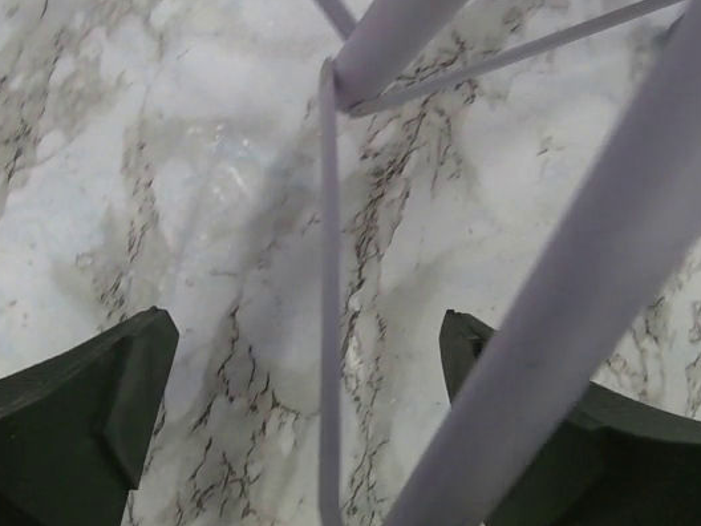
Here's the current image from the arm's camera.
Input: Farther one, the surface at <246, 432> or the surface at <624, 92>?
Output: the surface at <624, 92>
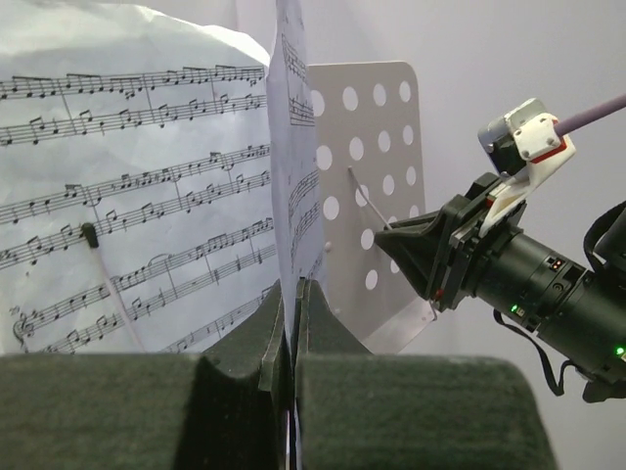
Input: Farther one, the surface at <453, 350> or the surface at <416, 140>?
Output: the surface at <453, 350>
